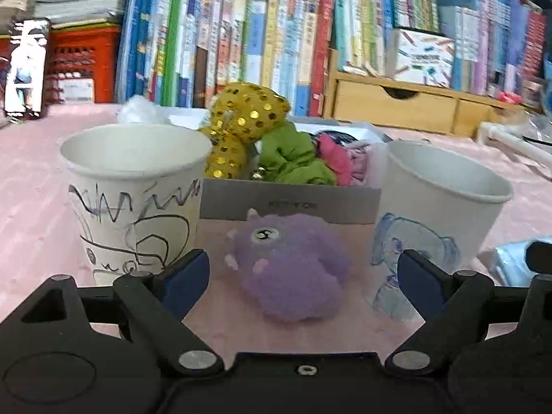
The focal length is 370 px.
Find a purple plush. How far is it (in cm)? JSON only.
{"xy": [291, 273], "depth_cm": 18.0}
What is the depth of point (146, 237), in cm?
14.0
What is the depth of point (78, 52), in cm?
49.3
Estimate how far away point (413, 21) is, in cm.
65.7
